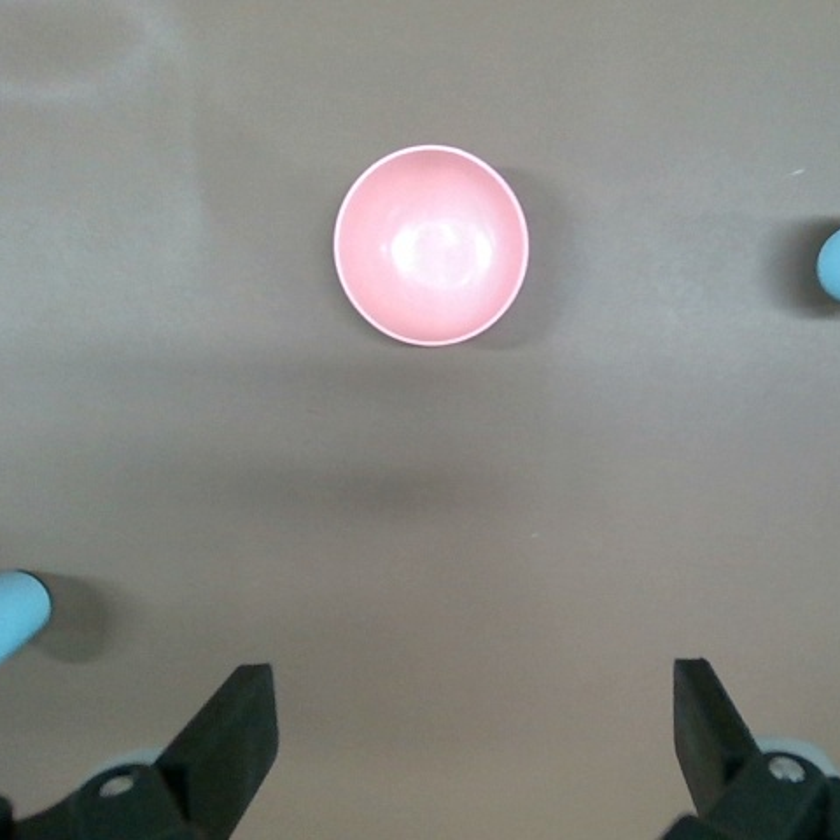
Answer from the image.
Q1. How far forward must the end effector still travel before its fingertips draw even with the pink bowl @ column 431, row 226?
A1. Still 35.5 centimeters.

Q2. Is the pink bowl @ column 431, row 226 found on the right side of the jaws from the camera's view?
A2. nope

